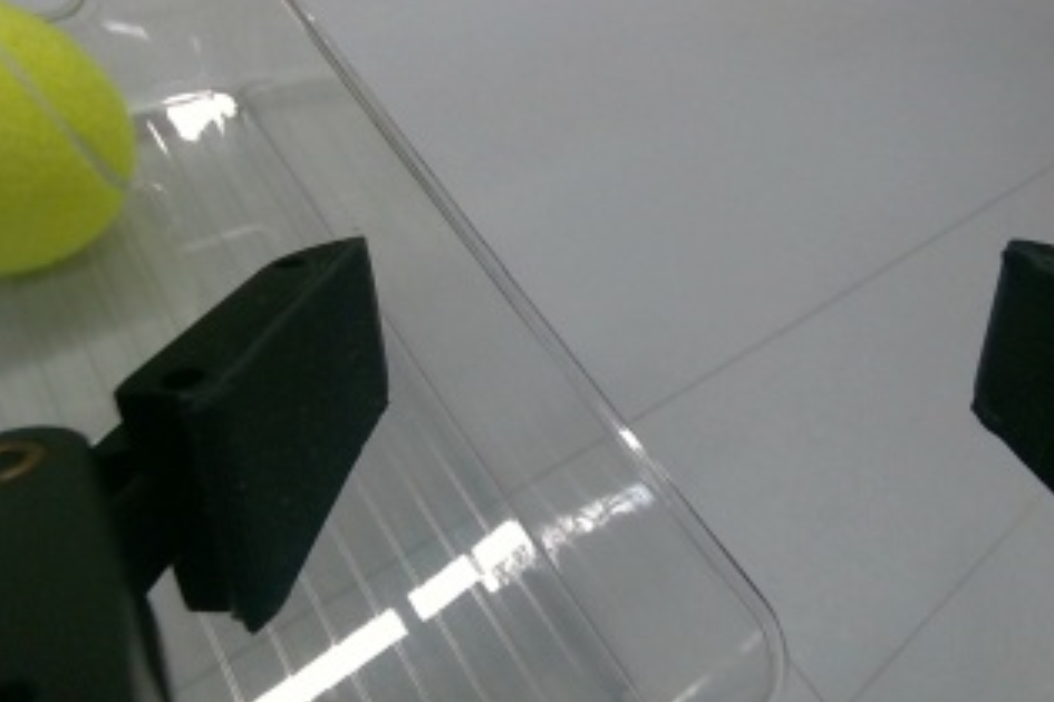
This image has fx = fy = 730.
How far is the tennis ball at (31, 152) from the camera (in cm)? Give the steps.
Actual size ≈ 6.0 cm
Opposite edges: (31, 15), (31, 269)
Apparent size = 269 - 15 = 254 px
Depth = focal length · actual size / apparent size = 730 · 6.0 / 254 = 17.2 cm
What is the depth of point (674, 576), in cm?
18.6
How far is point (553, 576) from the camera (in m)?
0.18
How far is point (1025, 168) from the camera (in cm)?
34.1
